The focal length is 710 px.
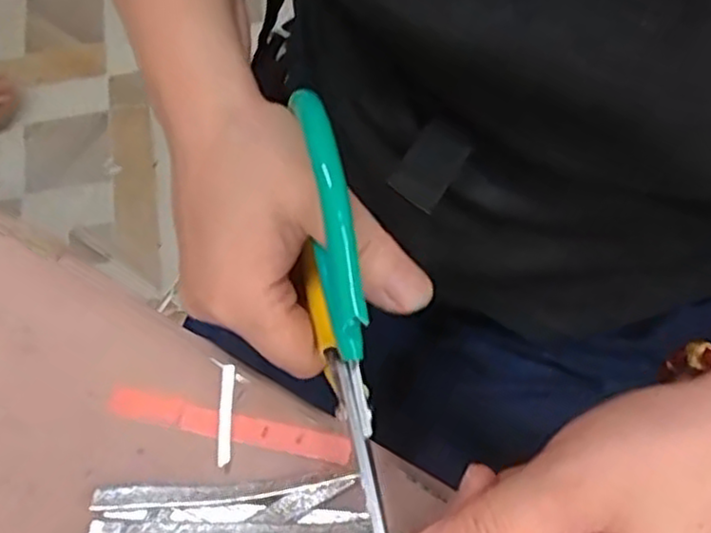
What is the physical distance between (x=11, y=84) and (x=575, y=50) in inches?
46.24

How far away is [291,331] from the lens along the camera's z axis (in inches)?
10.70

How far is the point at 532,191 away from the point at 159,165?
0.947 m

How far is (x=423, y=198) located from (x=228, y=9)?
0.384 feet

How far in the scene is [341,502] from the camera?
280 millimetres

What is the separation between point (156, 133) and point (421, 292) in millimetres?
1049

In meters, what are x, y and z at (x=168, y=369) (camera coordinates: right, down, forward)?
(-0.077, 0.043, 0.303)

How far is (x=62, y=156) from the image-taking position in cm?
121.2

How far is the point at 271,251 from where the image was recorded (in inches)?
10.20

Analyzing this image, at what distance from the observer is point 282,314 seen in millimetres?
268

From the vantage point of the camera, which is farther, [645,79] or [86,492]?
[86,492]

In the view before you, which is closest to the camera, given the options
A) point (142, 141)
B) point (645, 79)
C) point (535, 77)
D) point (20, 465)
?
point (645, 79)

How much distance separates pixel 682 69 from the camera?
8.79 inches

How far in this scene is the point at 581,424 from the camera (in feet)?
0.709

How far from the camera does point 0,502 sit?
28.7 cm

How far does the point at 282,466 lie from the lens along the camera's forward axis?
28.3 centimetres

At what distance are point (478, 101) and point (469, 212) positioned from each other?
0.076 meters

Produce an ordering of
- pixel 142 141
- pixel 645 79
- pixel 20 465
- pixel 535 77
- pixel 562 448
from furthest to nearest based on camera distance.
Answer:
pixel 142 141, pixel 20 465, pixel 535 77, pixel 645 79, pixel 562 448

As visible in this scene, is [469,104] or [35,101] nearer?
[469,104]

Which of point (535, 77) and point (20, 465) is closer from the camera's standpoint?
point (535, 77)

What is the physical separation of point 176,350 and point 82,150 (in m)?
1.013

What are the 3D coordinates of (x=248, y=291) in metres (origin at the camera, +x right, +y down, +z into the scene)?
(-0.038, 0.009, 0.261)

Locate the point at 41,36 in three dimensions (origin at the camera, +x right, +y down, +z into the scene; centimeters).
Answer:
(-56.7, -41.7, 131.7)
